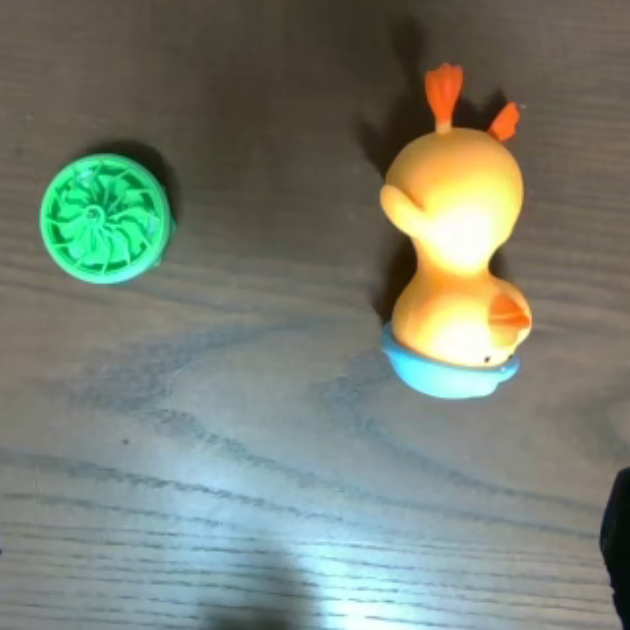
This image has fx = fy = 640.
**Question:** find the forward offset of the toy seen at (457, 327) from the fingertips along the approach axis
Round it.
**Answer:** Approximately 5 inches.

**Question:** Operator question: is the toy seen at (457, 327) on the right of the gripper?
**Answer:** Yes.

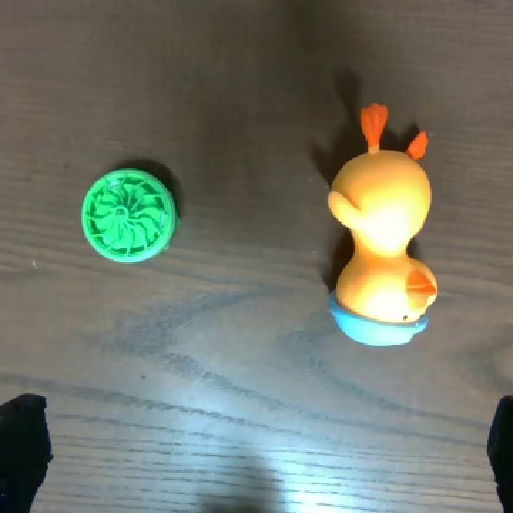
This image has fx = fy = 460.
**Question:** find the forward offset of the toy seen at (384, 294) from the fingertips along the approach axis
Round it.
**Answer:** Approximately 5 inches.

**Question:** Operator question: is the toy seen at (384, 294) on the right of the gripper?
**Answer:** Yes.

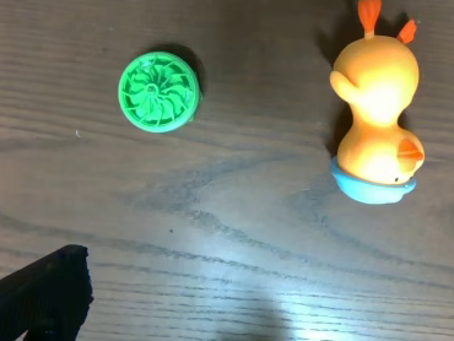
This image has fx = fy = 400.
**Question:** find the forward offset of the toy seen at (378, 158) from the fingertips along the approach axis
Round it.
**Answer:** Approximately 5 inches.

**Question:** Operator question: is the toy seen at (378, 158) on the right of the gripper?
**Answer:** Yes.

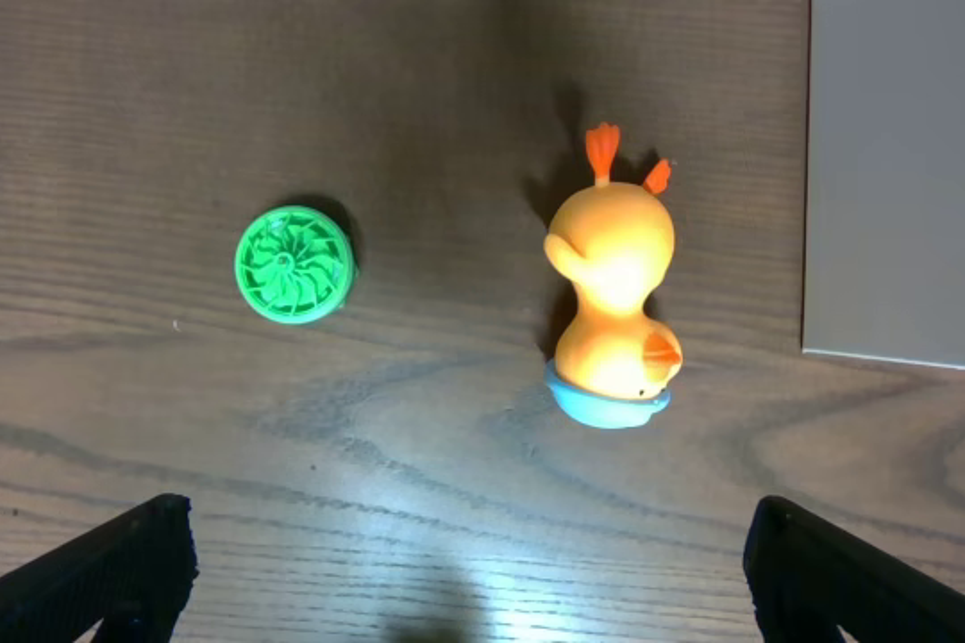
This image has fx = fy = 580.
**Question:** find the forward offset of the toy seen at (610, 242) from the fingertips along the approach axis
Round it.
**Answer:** Approximately 6 inches.

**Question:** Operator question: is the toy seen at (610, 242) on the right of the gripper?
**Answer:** Yes.

